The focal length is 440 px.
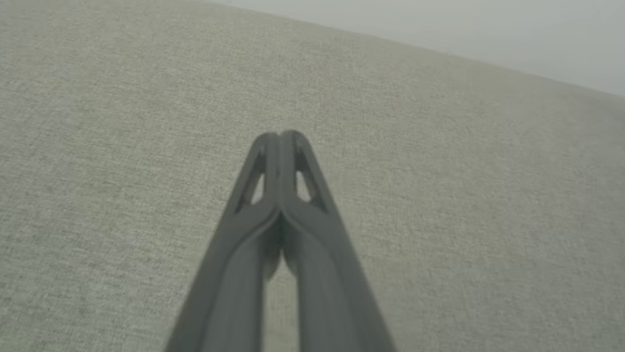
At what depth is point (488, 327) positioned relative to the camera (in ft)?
0.767

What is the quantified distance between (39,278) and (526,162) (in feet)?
1.072

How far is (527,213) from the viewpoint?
0.297m

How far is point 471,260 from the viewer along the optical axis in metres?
0.258

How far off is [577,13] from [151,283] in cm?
72.0

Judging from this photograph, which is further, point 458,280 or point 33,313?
point 458,280

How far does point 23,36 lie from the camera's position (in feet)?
1.062

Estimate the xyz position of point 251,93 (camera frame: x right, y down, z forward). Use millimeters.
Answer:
(-46, -63, 328)

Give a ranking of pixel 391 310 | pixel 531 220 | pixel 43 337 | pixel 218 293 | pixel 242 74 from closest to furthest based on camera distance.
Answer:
1. pixel 218 293
2. pixel 43 337
3. pixel 391 310
4. pixel 531 220
5. pixel 242 74

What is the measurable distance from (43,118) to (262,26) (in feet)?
0.806

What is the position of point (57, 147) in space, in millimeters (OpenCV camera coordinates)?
(-148, -16, 248)

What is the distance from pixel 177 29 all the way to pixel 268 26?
9.9 cm

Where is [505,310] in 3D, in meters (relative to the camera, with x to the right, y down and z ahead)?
(0.102, 0.070, 0.242)

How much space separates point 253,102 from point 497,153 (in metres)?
0.192

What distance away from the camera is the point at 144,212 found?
9.12 inches

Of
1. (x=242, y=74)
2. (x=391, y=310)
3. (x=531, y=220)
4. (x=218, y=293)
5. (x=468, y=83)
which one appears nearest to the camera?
(x=218, y=293)

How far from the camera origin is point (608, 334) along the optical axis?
24.6cm

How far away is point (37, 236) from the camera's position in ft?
0.686

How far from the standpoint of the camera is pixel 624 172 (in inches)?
14.25

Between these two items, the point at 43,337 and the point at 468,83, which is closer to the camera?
the point at 43,337

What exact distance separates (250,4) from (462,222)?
51.8 centimetres

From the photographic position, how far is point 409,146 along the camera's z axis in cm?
32.2

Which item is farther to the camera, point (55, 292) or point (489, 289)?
point (489, 289)
